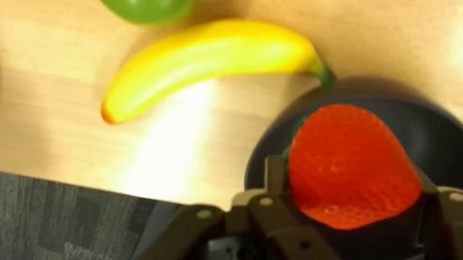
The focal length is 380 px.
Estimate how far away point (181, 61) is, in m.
0.266
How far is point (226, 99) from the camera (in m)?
0.321
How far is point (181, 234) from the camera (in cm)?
10.6
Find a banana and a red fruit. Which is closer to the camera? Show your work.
Banana: at (233, 46), depth ≈ 26.3 cm
Red fruit: at (355, 184), depth ≈ 13.4 cm
Comparison: 13.4 < 26.3
Closer: red fruit
